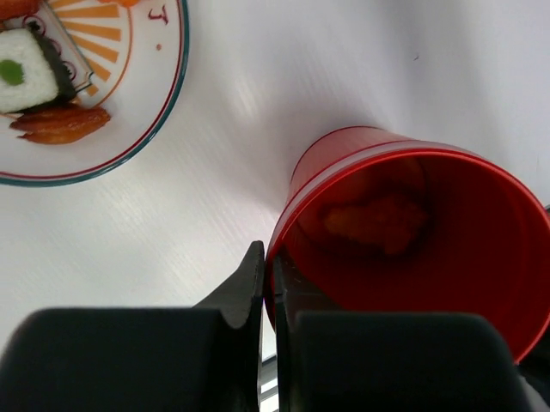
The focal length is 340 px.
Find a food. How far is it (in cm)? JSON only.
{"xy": [392, 219], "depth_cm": 23.4}
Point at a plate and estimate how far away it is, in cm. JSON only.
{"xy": [123, 55], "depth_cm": 21.5}
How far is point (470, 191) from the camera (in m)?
0.157
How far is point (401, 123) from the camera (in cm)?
26.8
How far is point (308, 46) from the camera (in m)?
0.237
